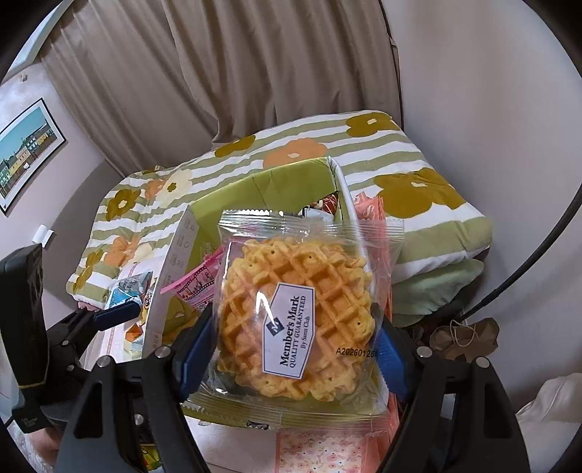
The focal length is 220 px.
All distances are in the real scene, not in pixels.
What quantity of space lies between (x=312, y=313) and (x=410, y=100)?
1.298 metres

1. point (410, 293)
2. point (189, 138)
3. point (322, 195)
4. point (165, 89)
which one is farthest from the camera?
point (189, 138)

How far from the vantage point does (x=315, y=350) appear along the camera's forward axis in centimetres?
8.7

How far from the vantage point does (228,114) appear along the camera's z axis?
1.201 metres

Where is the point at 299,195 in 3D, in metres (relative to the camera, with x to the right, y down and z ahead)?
(0.013, -0.085, 0.349)

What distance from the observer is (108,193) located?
1213 mm

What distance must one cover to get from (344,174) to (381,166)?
0.137 metres

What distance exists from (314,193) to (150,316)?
0.296m

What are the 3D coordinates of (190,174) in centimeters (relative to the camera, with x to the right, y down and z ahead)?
(-58.0, -42.3, 113.9)

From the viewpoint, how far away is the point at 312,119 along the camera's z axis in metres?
1.071

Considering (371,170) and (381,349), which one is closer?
(381,349)

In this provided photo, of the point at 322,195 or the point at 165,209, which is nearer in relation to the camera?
the point at 322,195

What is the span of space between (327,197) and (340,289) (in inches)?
8.86

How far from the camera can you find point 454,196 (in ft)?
1.524

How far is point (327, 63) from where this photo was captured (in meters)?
0.946

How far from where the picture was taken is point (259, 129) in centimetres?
133.5

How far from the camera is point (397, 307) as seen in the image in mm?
543
